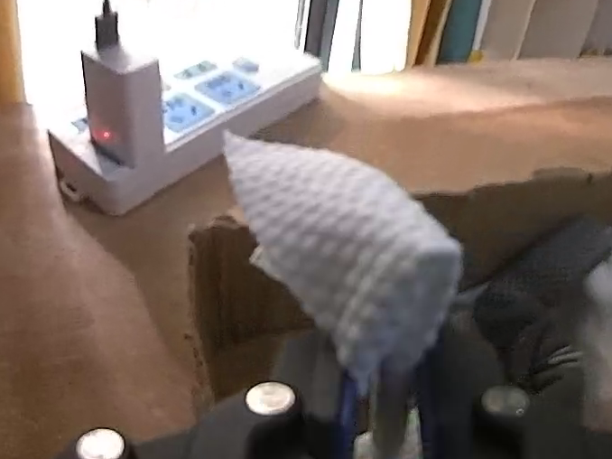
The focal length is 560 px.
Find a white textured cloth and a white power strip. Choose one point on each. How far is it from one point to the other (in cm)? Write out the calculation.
White textured cloth: pixel (368, 264), depth ≈ 8.8 cm
White power strip: pixel (213, 105), depth ≈ 32.4 cm
Offset across the image ≈ 11.0 cm
Depth offset = 32.4 − 8.8 = 23.6 cm
Straight-line distance = √(offset across the image² + depth offset²) = √(11.0² + 23.6²) = 26.0 cm
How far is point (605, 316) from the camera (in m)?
0.212
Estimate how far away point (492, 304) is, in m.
0.233
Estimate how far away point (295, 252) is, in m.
0.097
